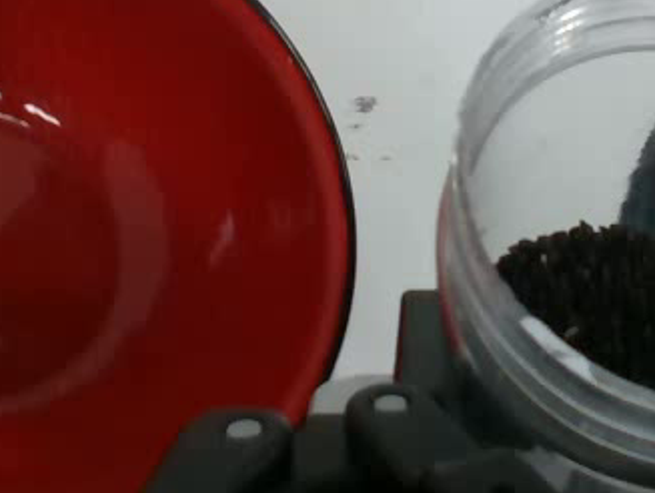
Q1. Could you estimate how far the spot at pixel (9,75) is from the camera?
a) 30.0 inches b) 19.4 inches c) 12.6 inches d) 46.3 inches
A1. c) 12.6 inches

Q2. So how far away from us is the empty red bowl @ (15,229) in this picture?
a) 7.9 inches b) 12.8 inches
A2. b) 12.8 inches

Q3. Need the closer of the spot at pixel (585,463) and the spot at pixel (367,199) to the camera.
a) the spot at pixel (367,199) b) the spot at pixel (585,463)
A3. b) the spot at pixel (585,463)

